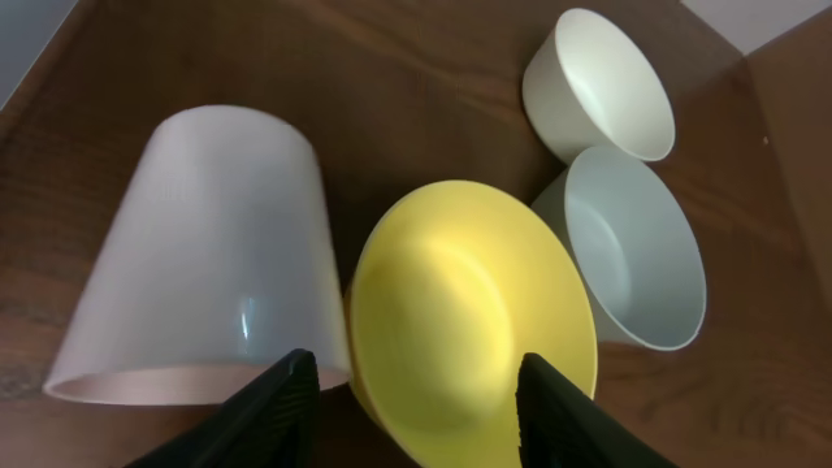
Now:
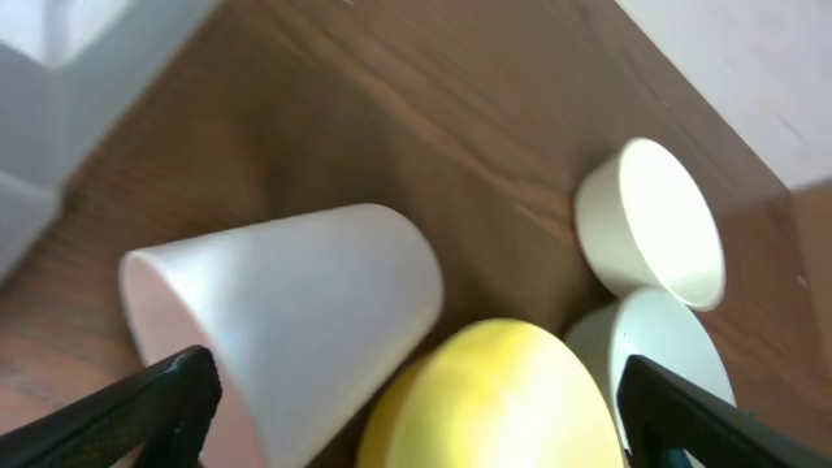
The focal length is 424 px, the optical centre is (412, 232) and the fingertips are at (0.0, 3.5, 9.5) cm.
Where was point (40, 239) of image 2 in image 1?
out of view
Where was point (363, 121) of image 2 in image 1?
[291, 32]
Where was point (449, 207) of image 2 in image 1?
[392, 105]
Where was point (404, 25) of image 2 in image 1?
out of view
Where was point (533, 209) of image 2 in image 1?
[480, 99]
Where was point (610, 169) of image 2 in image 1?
[547, 42]
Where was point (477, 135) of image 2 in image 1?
[411, 33]
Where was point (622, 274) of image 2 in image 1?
[574, 143]
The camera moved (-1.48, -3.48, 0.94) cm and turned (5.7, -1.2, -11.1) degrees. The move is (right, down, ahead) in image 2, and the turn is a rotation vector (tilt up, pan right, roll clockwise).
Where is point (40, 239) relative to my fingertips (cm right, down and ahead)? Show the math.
Same point in image 1: out of view, so can't triangulate
Depth by eye ≈ 13.5 cm
Right of the camera ≈ -12.0 cm
Down from the camera ≈ 0.3 cm
From the fingertips = (right, down, depth) - fingertips = (-12.0, 0.3, 13.5) - (0.0, 3.5, 9.5) = (-12.0, -3.2, 4.0) cm
Would closing now pinch that exact spot? no
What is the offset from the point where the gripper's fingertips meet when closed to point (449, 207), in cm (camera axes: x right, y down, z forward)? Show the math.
Same point in image 1: (392, 105)
Lens distortion: small
Corrected for the turn = (392, 105) rotated by (-5.7, 1.2, 11.1) degrees = (421, 149)
Disparity in y = 149 - 207 = -58 px
Pixels from centre = 149 - 232 = -83 px
Depth = (focal length · move down - pixels from centre · move ahead) / disparity = (424 · (-3.48) - (-83) · 0.94) / (-58) = (-1475.52 - (-78.02)) / (-58) = -1397.5 / (-58) = 24.1 cm
Right of the camera = (x - centre x) · depth / focal length = (449 - 412) · 24.1 / 424 = 2.1 cm
Down from the camera = (y - centre y) · depth / focal length = (207 - 232) · 24.1 / 424 = -1.4 cm
From the fingertips = (right, down, depth) - fingertips = (2.1, -1.4, 24.1) - (0.0, 3.5, 9.5) = (2.1, -4.9, 14.6) cm
Would closing now pinch that exact spot? no
